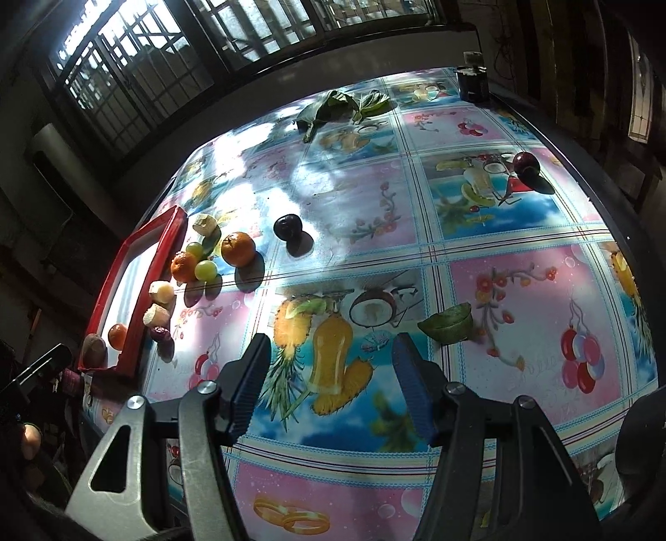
Is the dark cup at (x=473, y=81) nearer to the camera than the green leaf scrap at (x=448, y=323), or the other way round? From the camera's viewpoint, the closer of the green leaf scrap at (x=448, y=323) and the dark cup at (x=473, y=81) is the green leaf scrap.
The tray at (x=137, y=316) closer than point (x=297, y=454)? nope
Work out how much farther point (x=147, y=92) lies from the camera than point (x=382, y=266) does. The offset in depth of point (x=147, y=92) relative to point (x=382, y=266) is 90.2 cm.
Give the depth of point (x=311, y=63) relative to the camera. From where the picture was taken, point (x=311, y=63) is about 93.3 cm away.
Camera distance of point (x=258, y=328)? From where the picture was taken, point (x=258, y=328) is about 20.2 cm away.
In the actual world, point (x=311, y=63) is how far from the dark cup at (x=473, y=81)? The dark cup at (x=473, y=81) lies at a distance from point (x=311, y=63) of about 102.7 cm.
